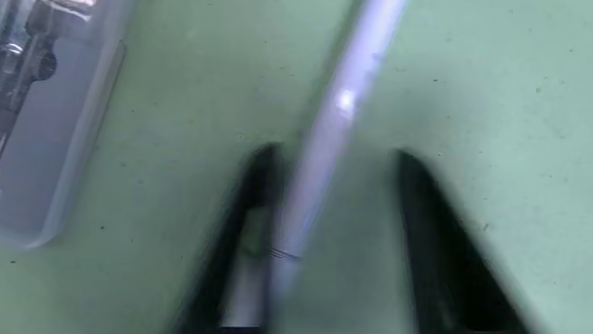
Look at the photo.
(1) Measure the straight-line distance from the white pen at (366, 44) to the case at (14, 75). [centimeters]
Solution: I'd say 7.8 centimeters.
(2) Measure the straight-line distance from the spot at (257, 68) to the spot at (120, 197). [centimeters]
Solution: I'd say 4.3 centimeters.
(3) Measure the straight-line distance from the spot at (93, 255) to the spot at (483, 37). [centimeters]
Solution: I'd say 10.3 centimeters.
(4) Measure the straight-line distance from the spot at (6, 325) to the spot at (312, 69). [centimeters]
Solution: I'd say 9.3 centimeters.
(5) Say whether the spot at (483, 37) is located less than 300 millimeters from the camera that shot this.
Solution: Yes.
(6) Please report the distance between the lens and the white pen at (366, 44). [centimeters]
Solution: Maybe 11.9 centimeters.
